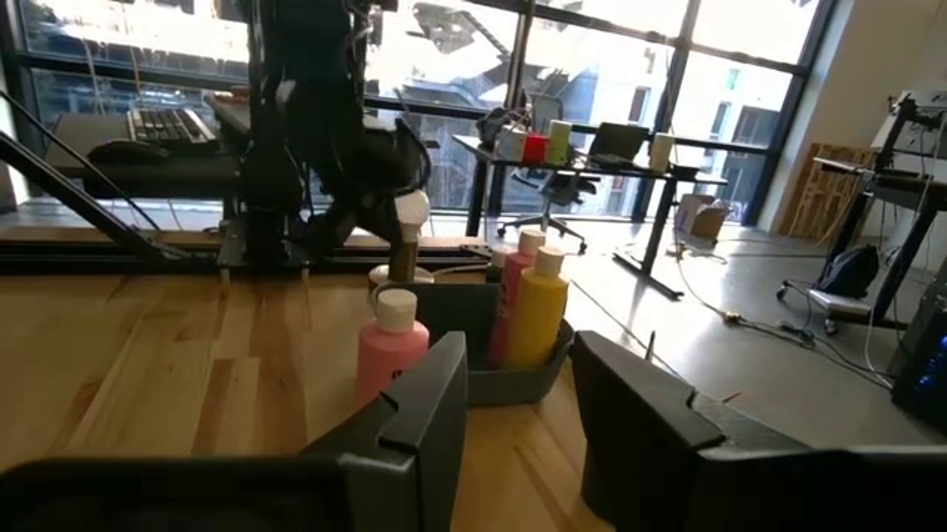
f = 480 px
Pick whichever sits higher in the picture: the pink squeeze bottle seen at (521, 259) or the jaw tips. the pink squeeze bottle seen at (521, 259)
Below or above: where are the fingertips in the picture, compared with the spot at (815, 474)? above
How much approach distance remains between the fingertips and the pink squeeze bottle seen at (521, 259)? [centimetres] 38.4
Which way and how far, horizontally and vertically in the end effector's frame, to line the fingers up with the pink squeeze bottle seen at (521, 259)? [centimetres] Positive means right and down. 3.0, 11.7
